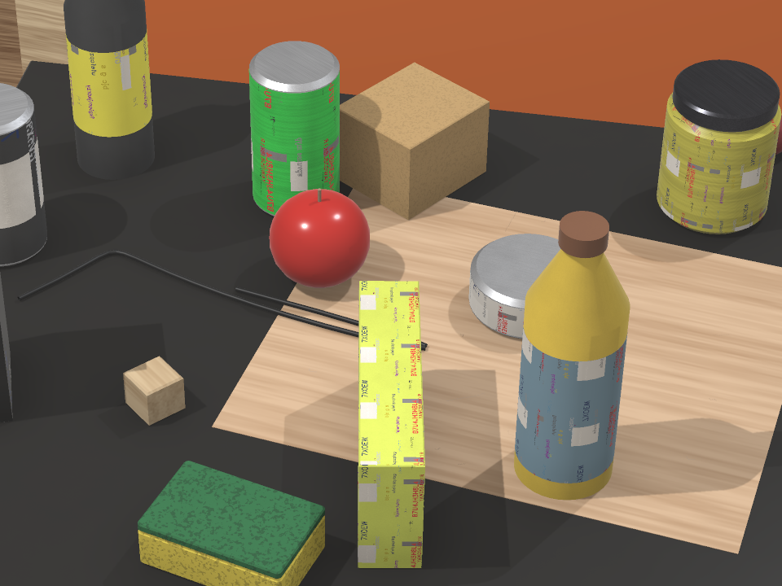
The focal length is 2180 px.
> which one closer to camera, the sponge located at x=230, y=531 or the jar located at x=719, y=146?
the sponge
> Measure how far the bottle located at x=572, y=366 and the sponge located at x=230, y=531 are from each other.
approx. 0.23 m
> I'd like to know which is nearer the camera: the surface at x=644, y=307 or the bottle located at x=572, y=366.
the bottle located at x=572, y=366
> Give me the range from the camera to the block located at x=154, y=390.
approx. 1.44 m
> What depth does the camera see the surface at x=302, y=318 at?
approx. 1.54 m
